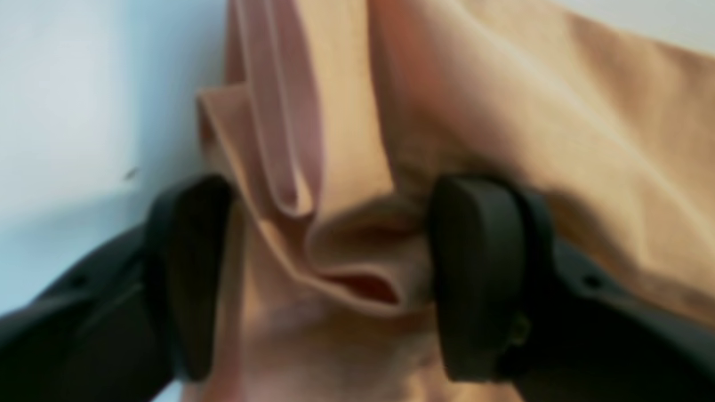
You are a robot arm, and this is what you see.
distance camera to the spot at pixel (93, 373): 69mm
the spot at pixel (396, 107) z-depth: 109mm
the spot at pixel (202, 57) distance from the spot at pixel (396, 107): 50mm
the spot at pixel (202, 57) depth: 120mm
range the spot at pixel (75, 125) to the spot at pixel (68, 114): 3mm
